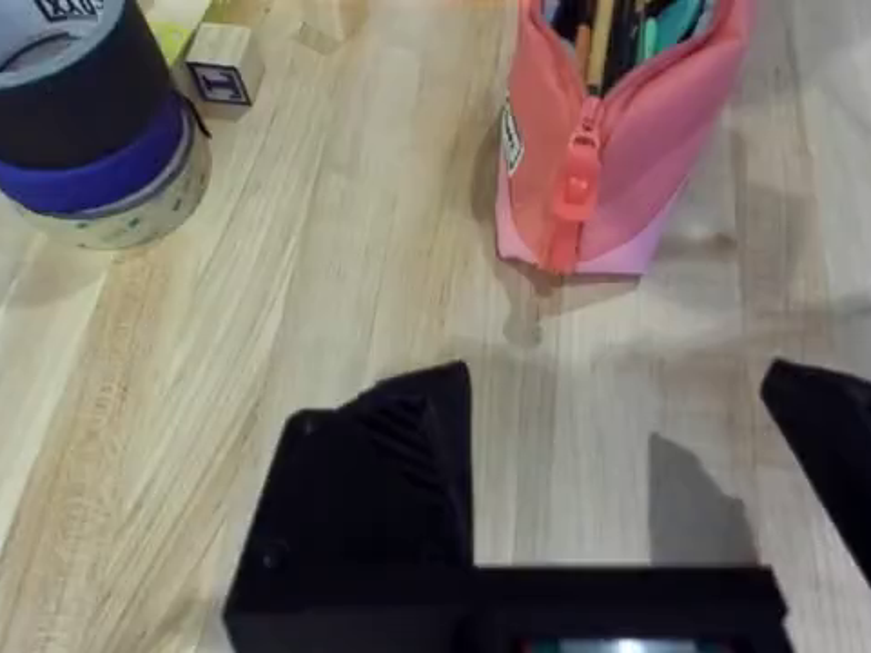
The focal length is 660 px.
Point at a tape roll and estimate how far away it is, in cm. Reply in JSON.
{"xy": [40, 71], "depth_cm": 25.7}
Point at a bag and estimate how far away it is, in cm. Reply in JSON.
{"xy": [601, 153], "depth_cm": 27.0}
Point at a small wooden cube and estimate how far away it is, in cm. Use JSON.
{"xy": [225, 62], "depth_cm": 35.5}
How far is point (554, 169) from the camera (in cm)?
27.8
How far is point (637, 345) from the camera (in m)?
0.324
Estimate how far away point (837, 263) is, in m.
0.346
